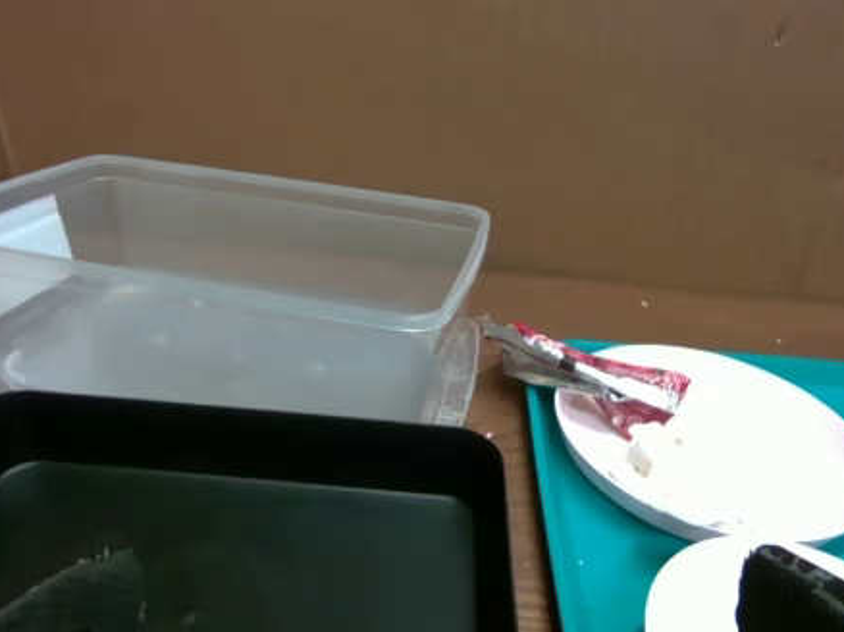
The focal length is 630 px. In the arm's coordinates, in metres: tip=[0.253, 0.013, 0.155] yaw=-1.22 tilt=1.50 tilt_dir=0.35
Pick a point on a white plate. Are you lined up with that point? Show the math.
White plate: at (791, 488)
Spot straight below the gripper: below the image
Offset right in the image ≈ 0.215 m
Offset up in the image ≈ 0.204 m
Image right, in the arm's axes = (cos(yaw), sin(yaw)) = (cos(-1.22), sin(-1.22)) = (0.344, -0.939)
Image up, in the arm's axes = (-sin(yaw), cos(yaw)) = (0.939, 0.344)
Move = offset right * image right + offset up * image up = 0.215 * (0.344, -0.939) + 0.204 * (0.939, 0.344) = (0.266, -0.132) m
New position = tip + move = (0.253, 0.013) + (0.266, -0.132) = (0.519, -0.119) m
Distance to move = sqrt(0.266^2 + (-0.132)^2) = 0.297 m
Lined up (within 0.02 m)? 0.297 >= 0.02, so no
